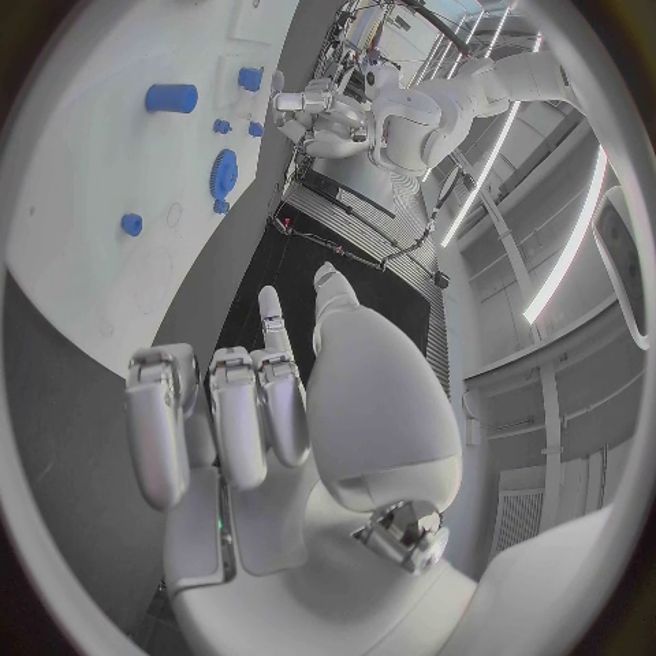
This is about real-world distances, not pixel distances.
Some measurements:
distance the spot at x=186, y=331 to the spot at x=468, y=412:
251.8 cm
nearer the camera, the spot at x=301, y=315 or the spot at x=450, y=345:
the spot at x=301, y=315
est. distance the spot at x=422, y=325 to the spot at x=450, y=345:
87.7 cm
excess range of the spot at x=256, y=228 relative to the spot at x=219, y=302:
12.5 cm
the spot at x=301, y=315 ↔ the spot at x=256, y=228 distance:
49.6 cm
